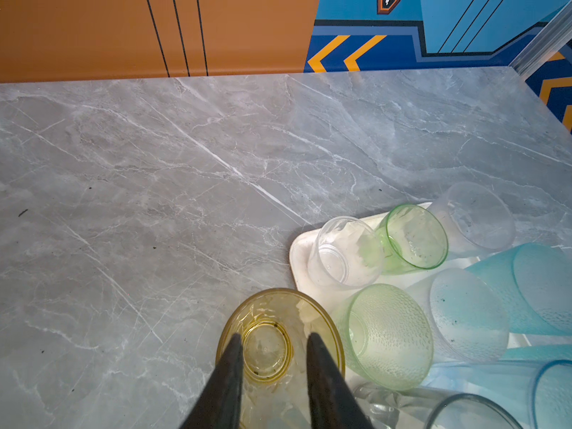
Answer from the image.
1. Tell me the along-axis distance from the gripper's tips to the tray located at (328, 298).
A) 16.6cm B) 33.1cm C) 8.4cm D) 4.2cm
A
2. Moving forward 16cm along where it's aimed, does the hand stay short of the light blue tumbler located at (545, 288)?
A) Yes B) No
B
3. how much do we shift the wrist sideways to center the fingers on the light blue tumbler located at (545, 288)
A) left: 25.4cm B) right: 25.4cm
B
